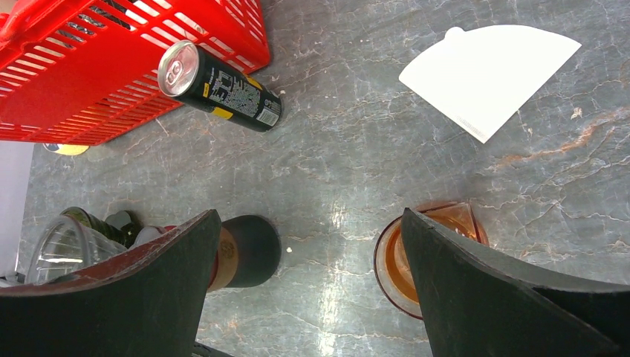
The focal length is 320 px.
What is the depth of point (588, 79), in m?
0.29
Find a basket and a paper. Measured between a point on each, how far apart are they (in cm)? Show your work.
Basket: pixel (84, 46), depth ≈ 30.0 cm
Paper: pixel (482, 71), depth ≈ 32.3 cm
Offset across the image ≈ 38.9 cm
Depth offset = 32.3 − 30.0 = 2.3 cm
Total distance = √(offset across the image² + depth offset²) = √(38.9² + 2.3²) = 39.0 cm
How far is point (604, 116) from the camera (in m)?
0.28
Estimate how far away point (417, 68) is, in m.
0.35
